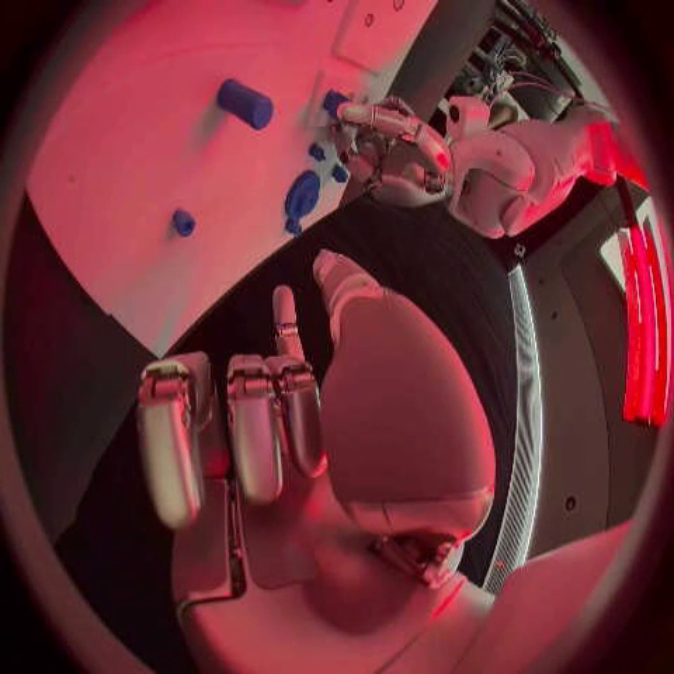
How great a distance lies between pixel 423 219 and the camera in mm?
1230

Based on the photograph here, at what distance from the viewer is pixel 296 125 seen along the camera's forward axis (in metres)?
0.139

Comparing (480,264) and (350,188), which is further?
(480,264)

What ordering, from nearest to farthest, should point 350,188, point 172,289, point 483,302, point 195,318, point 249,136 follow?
point 249,136 → point 172,289 → point 195,318 → point 350,188 → point 483,302

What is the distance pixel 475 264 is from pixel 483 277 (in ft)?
0.400

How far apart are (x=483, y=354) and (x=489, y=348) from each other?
0.106 m

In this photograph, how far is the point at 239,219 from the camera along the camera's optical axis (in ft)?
0.548

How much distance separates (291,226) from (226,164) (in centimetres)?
15.0

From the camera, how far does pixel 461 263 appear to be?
123.8 cm

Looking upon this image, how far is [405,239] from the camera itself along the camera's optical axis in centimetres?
103.7

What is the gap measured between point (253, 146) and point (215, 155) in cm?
3.7

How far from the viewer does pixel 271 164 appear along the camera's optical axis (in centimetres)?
15.2

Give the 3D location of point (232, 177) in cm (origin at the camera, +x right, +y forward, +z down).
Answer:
(-8.1, 12.2, -10.4)

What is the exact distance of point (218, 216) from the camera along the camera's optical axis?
0.453ft

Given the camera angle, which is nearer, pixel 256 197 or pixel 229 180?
pixel 229 180

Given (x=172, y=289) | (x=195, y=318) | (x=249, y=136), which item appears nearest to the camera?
(x=249, y=136)

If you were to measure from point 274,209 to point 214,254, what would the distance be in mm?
89

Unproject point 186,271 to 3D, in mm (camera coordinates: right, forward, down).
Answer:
(-136, 142, -48)

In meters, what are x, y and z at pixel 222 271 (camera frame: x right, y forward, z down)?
(-0.130, 0.198, -0.061)

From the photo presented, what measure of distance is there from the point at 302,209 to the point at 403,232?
40.53 inches

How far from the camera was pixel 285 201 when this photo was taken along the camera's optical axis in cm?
21.6

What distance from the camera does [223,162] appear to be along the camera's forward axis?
10.3 cm
